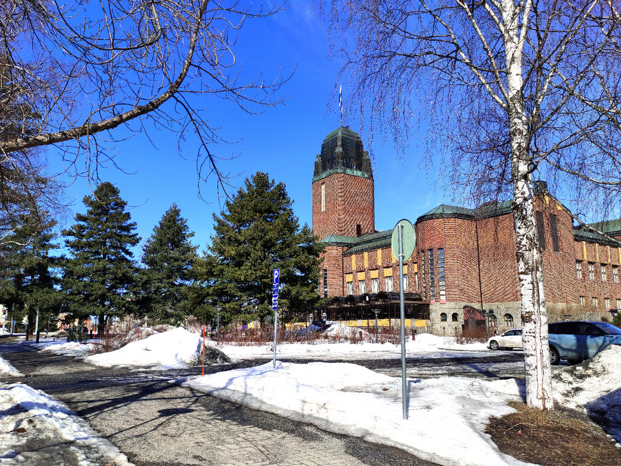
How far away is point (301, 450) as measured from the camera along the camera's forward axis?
539 cm

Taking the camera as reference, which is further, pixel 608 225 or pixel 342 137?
pixel 342 137

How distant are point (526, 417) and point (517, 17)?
641cm

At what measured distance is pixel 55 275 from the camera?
48.4 m

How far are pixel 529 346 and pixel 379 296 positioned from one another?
45.3 m

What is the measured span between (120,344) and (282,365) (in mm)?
13847

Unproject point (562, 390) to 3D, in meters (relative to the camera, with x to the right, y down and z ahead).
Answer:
(4.59, 2.88, 8.23)

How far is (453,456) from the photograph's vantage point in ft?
16.9

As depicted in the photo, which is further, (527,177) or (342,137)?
(342,137)

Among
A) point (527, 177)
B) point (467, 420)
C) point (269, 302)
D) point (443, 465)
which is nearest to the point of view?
point (443, 465)

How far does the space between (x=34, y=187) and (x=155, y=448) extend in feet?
15.0

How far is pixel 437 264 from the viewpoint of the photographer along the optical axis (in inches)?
2066

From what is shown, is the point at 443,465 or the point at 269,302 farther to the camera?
the point at 269,302

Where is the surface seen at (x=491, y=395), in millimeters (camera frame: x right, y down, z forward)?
(3371, 3025, 8388)

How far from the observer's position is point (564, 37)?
6709 mm

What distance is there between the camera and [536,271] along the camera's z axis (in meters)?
7.40

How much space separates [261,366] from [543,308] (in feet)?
27.8

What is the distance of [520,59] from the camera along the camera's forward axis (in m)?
7.81

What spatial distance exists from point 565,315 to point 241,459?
53357 mm

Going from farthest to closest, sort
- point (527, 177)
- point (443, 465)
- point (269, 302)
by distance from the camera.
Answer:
point (269, 302), point (527, 177), point (443, 465)

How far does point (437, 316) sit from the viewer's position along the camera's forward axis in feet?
167

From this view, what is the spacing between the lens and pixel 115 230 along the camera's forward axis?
43696 millimetres

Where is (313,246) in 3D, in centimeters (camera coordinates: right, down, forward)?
(21, 105, 3540)
